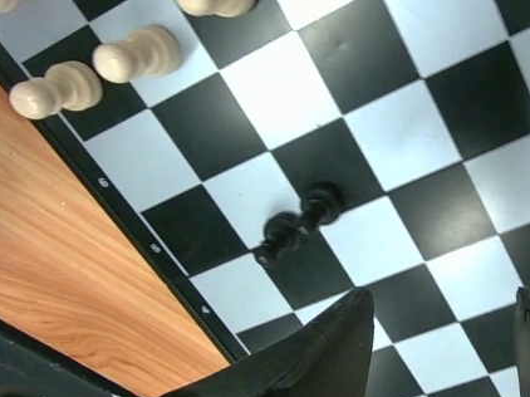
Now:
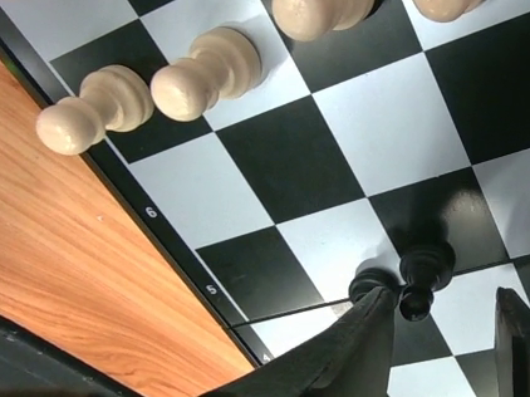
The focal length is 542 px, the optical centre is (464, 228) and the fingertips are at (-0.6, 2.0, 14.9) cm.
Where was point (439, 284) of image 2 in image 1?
[329, 216]
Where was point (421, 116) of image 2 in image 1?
[301, 81]
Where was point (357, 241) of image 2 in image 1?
[266, 190]
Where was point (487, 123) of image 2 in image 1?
[349, 82]
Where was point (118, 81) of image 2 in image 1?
[73, 69]
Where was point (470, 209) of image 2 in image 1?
[347, 153]
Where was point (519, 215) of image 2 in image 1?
[386, 154]
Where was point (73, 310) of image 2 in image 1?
[41, 295]
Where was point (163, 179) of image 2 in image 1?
[112, 152]
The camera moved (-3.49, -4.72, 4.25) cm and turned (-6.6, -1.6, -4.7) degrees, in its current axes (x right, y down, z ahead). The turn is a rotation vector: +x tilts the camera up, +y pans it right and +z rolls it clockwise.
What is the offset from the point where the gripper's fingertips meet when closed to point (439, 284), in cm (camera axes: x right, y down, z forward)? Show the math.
Same point in image 1: (329, 216)
Lens distortion: small
Without the rotation = (329, 216) rotated by (6.6, 1.6, 4.7) degrees = (348, 143)
Shift in y = 143 - 284 = -141 px
Pixels from centre = 143 - 228 = -85 px
Depth = (focal length · move down - pixels from centre · move ahead) / shift = (542 · (-4.72) - (-85) · 4.25) / (-141) = (-2558.24 - (-361.25)) / (-141) = -2196.99 / (-141) = 15.6 cm
Right of the camera = (x - centre x) · depth / focal length = (439 - 464) · 15.6 / 542 = -0.7 cm
Down from the camera = (y - centre y) · depth / focal length = (284 - 228) · 15.6 / 542 = 1.6 cm
From the fingertips = (right, down, depth) - fingertips = (-0.7, 1.6, 15.6) - (-0.6, 2.0, 14.9) = (-0.1, -0.4, 0.7) cm
Between the fingers? maybe
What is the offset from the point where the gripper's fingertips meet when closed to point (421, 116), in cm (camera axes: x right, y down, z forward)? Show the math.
Same point in image 1: (301, 81)
Lens distortion: small
Without the rotation = (301, 81) rotated by (6.6, 1.6, 4.7) degrees = (327, 0)
Shift in y = 0 - 116 = -116 px
Pixels from centre = 0 - 228 = -228 px
Depth = (focal length · move down - pixels from centre · move ahead) / shift = (542 · (-4.72) - (-228) · 4.25) / (-116) = (-2558.24 - (-969)) / (-116) = -1589.24 / (-116) = 13.7 cm
Right of the camera = (x - centre x) · depth / focal length = (421 - 464) · 13.7 / 542 = -1.1 cm
Down from the camera = (y - centre y) · depth / focal length = (116 - 228) · 13.7 / 542 = -2.8 cm
From the fingertips = (right, down, depth) - fingertips = (-1.1, -2.8, 13.7) - (-0.6, 2.0, 14.9) = (-0.5, -4.8, -1.2) cm
Between the fingers? no
